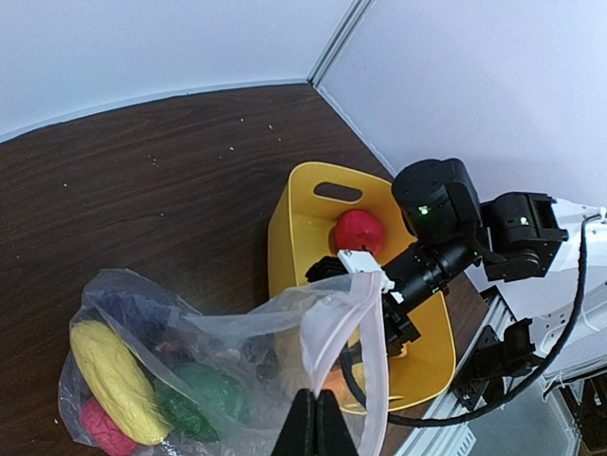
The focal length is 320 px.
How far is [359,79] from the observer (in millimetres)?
720

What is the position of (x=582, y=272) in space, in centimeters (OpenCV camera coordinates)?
(25.2, 3.2, 22.2)

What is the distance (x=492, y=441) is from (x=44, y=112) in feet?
3.20

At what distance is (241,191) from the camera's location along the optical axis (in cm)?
48.7

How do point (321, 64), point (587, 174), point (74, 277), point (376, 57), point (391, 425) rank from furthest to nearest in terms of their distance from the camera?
point (321, 64) → point (376, 57) → point (587, 174) → point (391, 425) → point (74, 277)

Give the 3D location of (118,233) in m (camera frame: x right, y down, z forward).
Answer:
(-0.250, -0.006, 0.362)

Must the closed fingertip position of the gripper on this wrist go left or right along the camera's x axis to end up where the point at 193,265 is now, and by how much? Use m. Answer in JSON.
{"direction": "left", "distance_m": 0.154}

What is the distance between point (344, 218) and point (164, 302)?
0.951 ft

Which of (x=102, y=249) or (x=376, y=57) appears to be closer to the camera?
(x=102, y=249)

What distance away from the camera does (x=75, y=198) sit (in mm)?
353

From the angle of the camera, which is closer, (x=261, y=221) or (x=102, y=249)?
(x=102, y=249)

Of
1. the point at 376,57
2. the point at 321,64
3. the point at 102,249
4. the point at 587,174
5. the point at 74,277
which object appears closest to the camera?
the point at 74,277

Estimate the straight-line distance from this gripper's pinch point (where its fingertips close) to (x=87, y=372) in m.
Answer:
0.21

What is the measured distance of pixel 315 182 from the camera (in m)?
0.44

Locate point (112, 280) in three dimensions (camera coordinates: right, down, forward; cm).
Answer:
(-21.9, 4.7, 30.2)

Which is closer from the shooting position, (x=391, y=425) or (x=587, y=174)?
(x=391, y=425)

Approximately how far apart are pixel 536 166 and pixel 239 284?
1.918ft

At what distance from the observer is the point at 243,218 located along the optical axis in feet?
1.52

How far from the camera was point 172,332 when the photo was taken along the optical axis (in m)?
0.28

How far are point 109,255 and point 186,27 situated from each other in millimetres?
396

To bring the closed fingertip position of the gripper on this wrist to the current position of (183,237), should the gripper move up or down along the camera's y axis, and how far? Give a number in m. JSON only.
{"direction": "up", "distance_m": 0.053}

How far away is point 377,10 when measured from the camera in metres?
0.61

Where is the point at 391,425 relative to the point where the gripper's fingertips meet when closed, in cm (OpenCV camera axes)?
(11.4, 21.6, 30.3)

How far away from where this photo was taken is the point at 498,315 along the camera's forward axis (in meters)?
0.64

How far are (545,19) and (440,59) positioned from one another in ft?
0.81

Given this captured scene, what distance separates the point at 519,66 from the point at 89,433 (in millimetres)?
835

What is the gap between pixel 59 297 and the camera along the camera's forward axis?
0.946 feet
